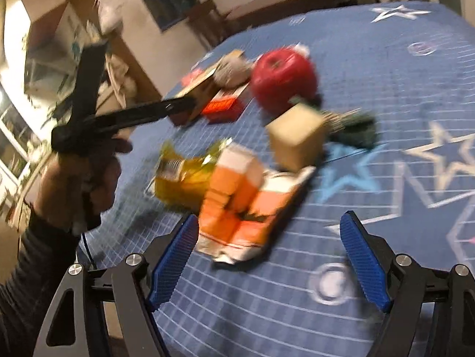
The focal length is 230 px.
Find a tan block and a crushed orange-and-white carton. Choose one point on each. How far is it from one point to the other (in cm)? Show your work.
Tan block: at (299, 134), depth ≈ 15.9 cm
Crushed orange-and-white carton: at (246, 197), depth ≈ 16.0 cm
Offset in the image plane ≈ 5.9 cm
Depth offset = 16.0 − 15.9 = 0.1 cm
Total distance = √(offset in the image plane² + depth offset²) = √(5.9² + 0.1²) = 5.9 cm
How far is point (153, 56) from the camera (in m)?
1.396
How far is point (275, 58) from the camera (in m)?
0.221
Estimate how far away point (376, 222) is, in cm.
13.1
